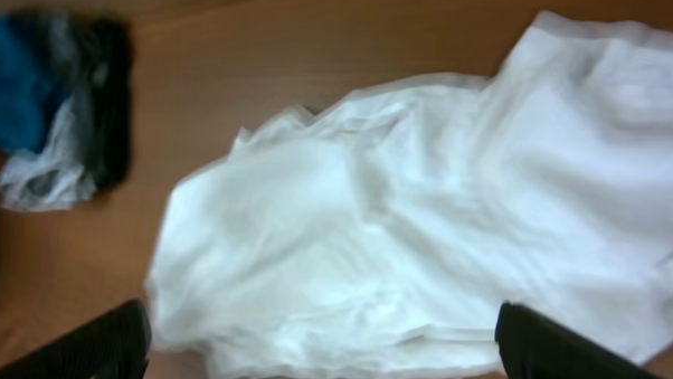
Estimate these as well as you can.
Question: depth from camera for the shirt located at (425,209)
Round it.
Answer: 31 cm

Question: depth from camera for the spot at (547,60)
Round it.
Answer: 27 cm

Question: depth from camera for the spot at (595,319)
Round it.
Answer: 25 cm

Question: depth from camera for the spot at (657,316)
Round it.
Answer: 23 cm

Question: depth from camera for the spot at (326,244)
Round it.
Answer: 34 cm

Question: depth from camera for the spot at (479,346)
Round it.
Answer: 29 cm

